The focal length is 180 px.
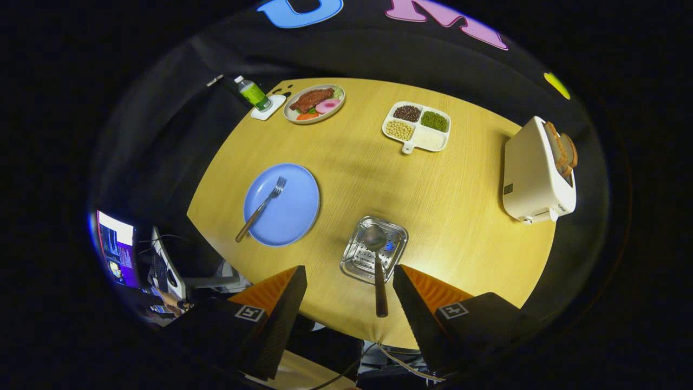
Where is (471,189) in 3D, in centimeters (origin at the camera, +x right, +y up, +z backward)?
(24.5, 2.9, -30.1)

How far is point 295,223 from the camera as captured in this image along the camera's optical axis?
0.352m

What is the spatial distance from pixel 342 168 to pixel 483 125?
42.0 centimetres

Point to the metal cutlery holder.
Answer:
(361,260)

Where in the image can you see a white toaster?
(538, 173)

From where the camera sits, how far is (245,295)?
84mm

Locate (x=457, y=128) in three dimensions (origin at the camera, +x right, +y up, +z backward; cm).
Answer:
(27.0, 21.6, -35.5)

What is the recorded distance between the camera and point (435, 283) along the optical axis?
10.3cm

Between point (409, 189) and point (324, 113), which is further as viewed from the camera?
point (324, 113)

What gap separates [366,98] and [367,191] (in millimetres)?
337

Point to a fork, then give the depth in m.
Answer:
(261, 207), 0.373 m

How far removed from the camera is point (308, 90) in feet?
1.542

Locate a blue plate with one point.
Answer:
(287, 208)

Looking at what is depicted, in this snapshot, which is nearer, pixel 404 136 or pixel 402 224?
pixel 402 224

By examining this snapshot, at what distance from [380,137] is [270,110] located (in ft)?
1.361

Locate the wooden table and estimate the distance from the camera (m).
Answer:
(460, 195), 0.303 m

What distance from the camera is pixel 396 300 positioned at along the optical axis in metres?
0.269

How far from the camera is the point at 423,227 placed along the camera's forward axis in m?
0.299

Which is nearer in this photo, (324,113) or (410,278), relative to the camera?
(410,278)

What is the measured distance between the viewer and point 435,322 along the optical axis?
61 mm

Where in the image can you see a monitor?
(116, 246)

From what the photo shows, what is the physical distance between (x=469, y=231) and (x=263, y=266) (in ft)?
1.455

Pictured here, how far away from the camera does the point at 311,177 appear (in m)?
0.363
